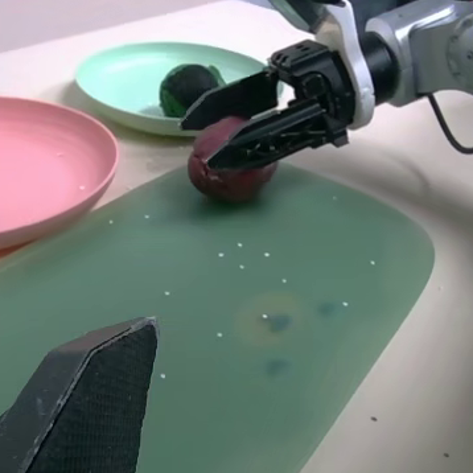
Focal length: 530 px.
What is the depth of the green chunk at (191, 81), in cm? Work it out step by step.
Real size: about 5.2 cm
Edge pixels: (161, 106), (211, 65)
Size in the image = sqrt((211 - 161)^2 + (106 - 65)^2) = 65 px
Distance = focal length * real size / size in the image = 530 * 5.2 / 65 = 42.4 cm
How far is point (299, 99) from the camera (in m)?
0.334
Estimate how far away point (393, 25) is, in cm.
34.3
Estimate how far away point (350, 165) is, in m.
0.436
